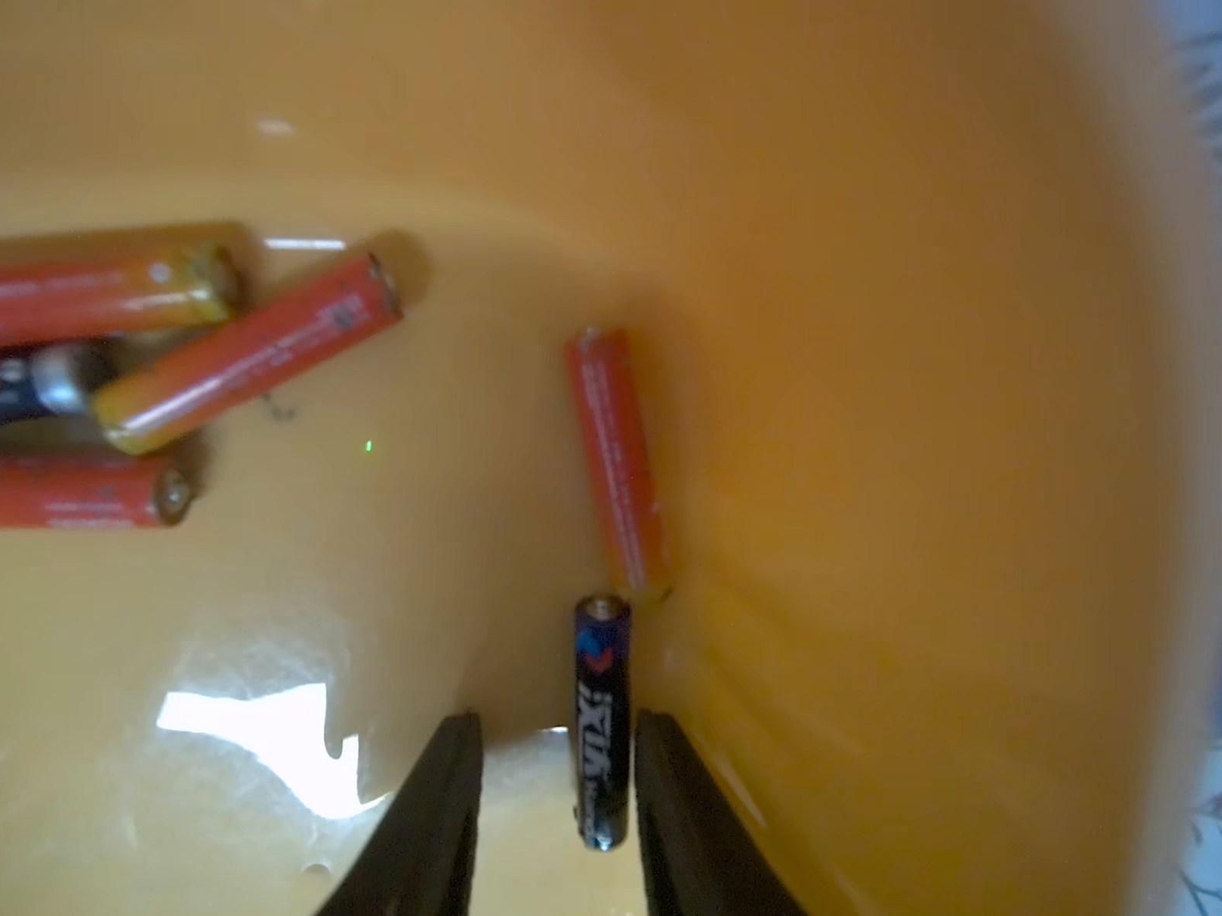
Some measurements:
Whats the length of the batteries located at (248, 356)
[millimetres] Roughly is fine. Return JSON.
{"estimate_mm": 45}
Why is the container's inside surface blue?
It's not, it's orange-yellow.
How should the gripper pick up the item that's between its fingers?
Close gently across its sides, then lift straight up.
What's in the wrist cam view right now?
Several red and dark cylindrical batteries lie in a glossy orange-yellow container, with the dark gripper fingers on either side of one dark battery.
